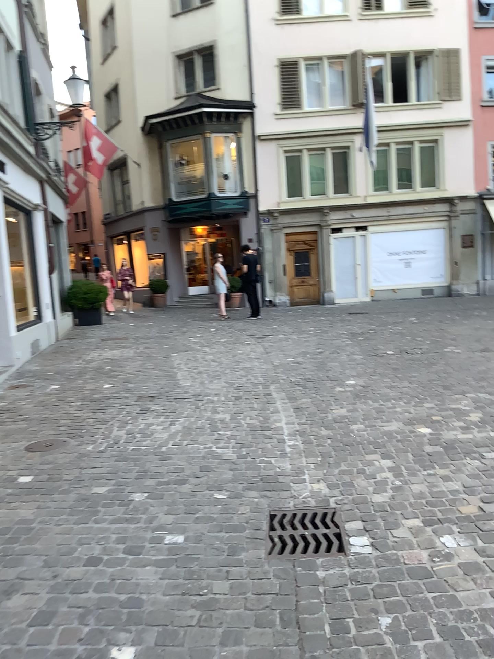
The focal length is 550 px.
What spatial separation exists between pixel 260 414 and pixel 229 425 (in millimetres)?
373

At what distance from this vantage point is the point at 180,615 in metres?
2.11

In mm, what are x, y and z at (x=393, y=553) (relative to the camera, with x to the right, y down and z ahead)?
(663, 1037, 2463)

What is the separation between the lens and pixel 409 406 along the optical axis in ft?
15.5

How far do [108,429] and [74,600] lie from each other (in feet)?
7.69

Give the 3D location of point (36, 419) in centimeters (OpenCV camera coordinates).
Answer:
(-187, 87, 488)

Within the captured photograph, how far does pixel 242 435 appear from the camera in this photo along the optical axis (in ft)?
14.2

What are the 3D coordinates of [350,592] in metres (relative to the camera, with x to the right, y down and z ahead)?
(0.42, 1.08, 2.20)

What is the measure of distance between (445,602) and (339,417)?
2563 millimetres

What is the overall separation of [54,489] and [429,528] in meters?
2.19

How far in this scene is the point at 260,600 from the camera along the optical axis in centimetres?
219

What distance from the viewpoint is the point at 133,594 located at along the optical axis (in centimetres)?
226

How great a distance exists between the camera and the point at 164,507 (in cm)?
308

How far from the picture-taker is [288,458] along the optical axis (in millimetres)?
3791

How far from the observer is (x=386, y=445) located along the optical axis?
385cm

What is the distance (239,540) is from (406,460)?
1.36m

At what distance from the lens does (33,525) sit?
2.90m

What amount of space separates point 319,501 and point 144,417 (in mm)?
2231
